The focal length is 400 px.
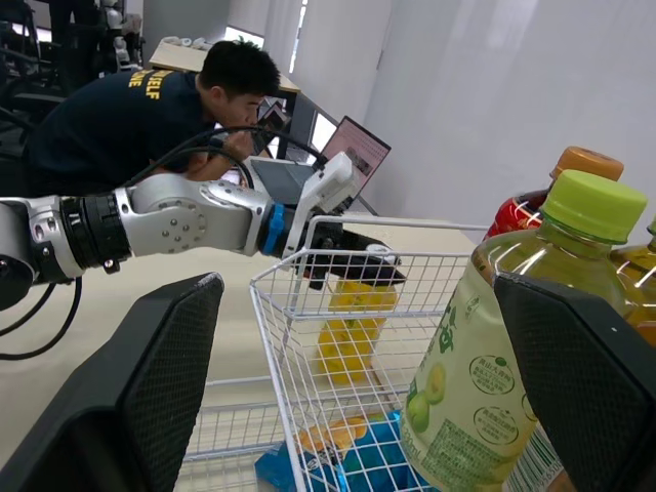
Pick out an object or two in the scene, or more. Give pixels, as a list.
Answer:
- person [155, 114]

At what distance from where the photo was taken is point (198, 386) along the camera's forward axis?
83 millimetres

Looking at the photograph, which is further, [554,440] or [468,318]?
[468,318]

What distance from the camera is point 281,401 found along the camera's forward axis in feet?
0.595

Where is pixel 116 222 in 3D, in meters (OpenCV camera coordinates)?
(-0.169, -0.019, 0.316)

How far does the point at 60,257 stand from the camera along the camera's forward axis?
0.992 feet

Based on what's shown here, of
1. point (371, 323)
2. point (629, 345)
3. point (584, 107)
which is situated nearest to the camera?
point (629, 345)

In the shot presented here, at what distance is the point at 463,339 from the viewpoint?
0.176 meters

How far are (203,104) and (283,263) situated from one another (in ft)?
2.810

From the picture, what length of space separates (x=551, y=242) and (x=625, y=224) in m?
0.023

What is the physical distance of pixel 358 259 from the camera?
364 mm

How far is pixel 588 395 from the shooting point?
0.221 feet

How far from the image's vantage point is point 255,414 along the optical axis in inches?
15.09

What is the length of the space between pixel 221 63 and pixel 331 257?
84.1 centimetres

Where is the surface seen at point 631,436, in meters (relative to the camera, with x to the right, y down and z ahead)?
(0.045, 0.028, 0.060)

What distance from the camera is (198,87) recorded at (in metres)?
1.028

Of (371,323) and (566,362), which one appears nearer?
(566,362)

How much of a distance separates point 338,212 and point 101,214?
0.194m
